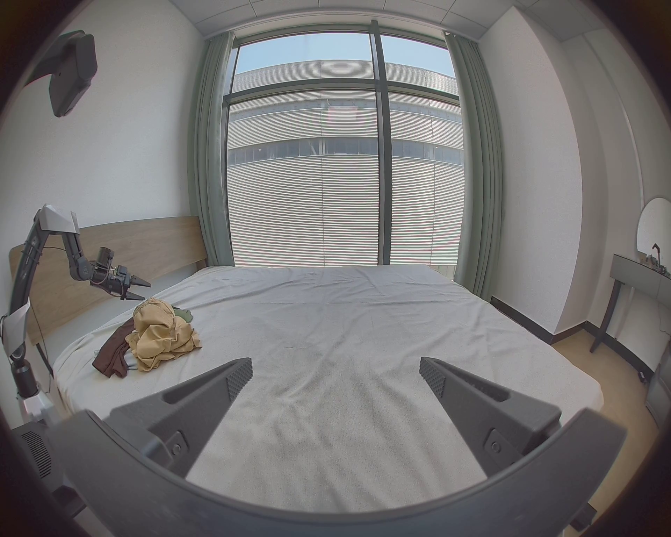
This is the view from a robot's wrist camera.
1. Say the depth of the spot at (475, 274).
around 138.0 centimeters
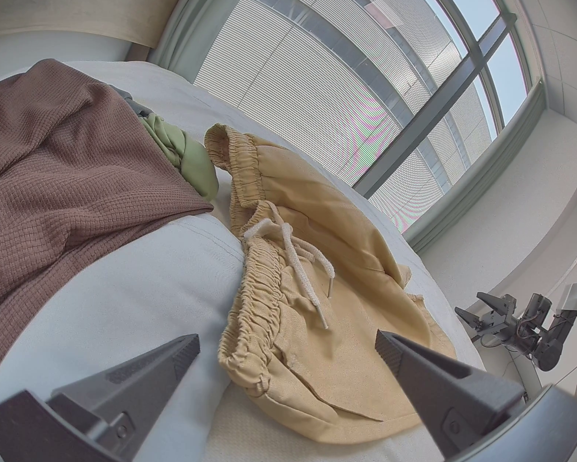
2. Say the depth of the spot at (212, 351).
around 8.8 centimeters
